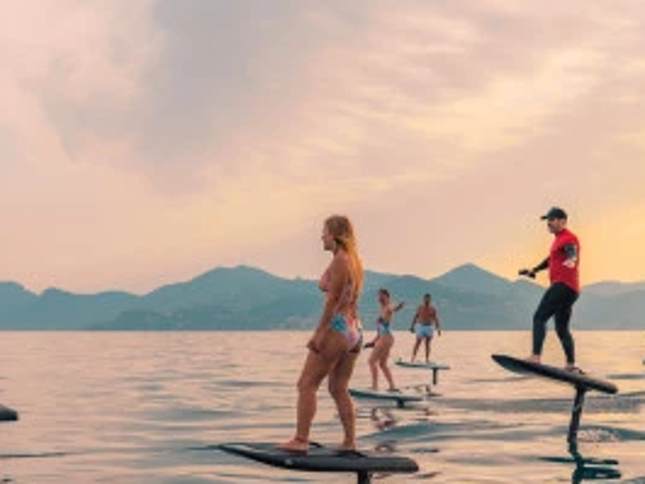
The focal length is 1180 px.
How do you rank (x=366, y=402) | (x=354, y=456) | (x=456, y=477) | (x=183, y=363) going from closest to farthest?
(x=354, y=456) < (x=456, y=477) < (x=366, y=402) < (x=183, y=363)

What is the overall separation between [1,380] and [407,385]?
48.7ft

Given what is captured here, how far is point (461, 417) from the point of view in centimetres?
2281

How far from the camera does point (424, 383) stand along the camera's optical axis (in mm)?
35607

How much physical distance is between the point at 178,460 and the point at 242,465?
925 mm

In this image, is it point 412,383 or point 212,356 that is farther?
point 212,356

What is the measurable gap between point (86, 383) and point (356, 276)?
27.5 meters

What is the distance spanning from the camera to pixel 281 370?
46444 millimetres

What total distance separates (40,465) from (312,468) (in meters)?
5.84

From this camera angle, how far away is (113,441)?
18.3m

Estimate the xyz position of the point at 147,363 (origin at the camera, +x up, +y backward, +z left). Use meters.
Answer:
(-5.78, -56.03, 8.28)

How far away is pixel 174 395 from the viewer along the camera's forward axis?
30.1 metres

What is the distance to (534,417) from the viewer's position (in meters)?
22.9

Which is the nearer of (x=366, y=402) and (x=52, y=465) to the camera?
(x=52, y=465)

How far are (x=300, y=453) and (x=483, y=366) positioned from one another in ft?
135

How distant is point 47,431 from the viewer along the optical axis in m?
20.4

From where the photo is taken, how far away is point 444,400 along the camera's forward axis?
28.0 metres

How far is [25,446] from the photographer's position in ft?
59.1

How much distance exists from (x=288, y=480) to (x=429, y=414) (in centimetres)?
993

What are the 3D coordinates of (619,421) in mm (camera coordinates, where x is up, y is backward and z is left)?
(-3328, -21562, -5486)

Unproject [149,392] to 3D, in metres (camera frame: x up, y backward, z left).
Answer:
(-4.02, -31.41, 4.58)

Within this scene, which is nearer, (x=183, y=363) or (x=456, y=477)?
(x=456, y=477)

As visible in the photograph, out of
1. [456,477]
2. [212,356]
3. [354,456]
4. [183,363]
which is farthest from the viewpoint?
[212,356]
